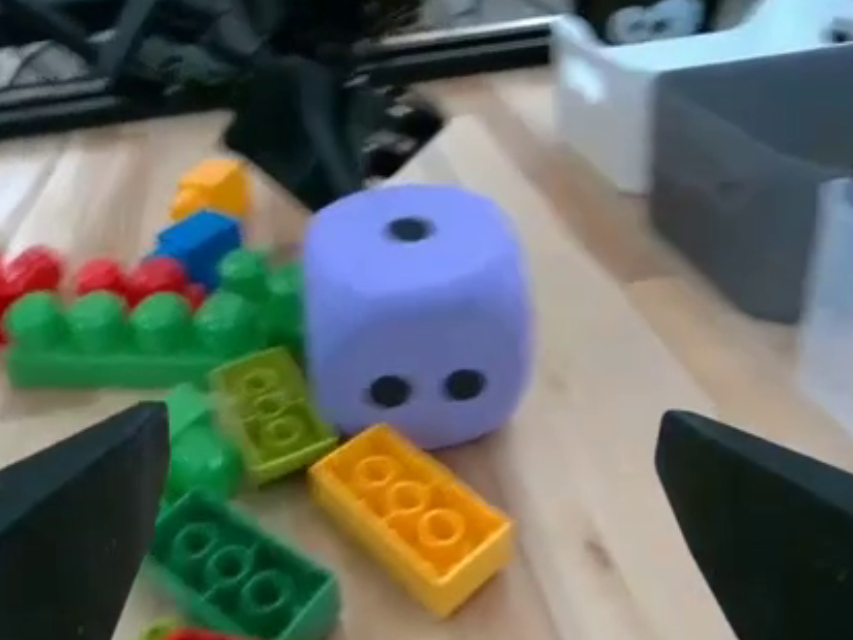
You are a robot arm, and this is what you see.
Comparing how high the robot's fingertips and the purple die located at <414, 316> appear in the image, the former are lower.
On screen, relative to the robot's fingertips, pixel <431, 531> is lower.
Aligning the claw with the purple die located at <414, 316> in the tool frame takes 9 millimeters to the right and 25 millimeters down.
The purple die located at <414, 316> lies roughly 125 millimeters from the fingertips.
